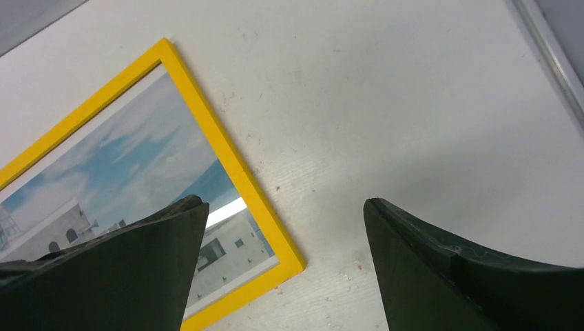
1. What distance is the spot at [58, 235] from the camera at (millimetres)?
426
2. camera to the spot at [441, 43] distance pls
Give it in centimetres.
33.1
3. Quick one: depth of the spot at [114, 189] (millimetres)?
404
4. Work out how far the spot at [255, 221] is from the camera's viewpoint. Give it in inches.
14.3
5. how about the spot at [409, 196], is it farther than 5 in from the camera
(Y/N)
Y.
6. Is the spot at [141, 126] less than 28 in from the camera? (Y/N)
Y.
